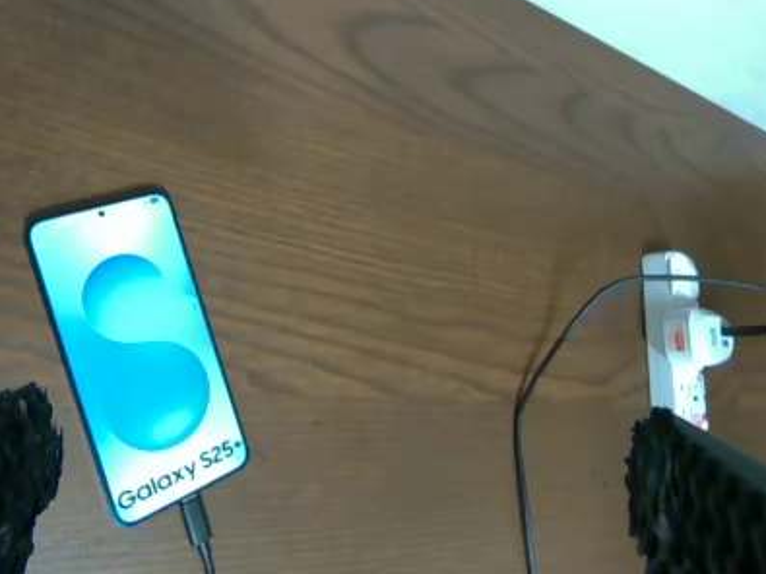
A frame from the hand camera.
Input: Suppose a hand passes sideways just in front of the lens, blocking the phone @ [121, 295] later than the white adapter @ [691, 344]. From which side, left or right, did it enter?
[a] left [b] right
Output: b
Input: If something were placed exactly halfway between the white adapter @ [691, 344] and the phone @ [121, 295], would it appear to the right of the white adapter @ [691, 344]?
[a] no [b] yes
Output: a
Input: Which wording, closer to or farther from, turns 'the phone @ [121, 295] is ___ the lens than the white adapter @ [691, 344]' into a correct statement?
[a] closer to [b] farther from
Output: a
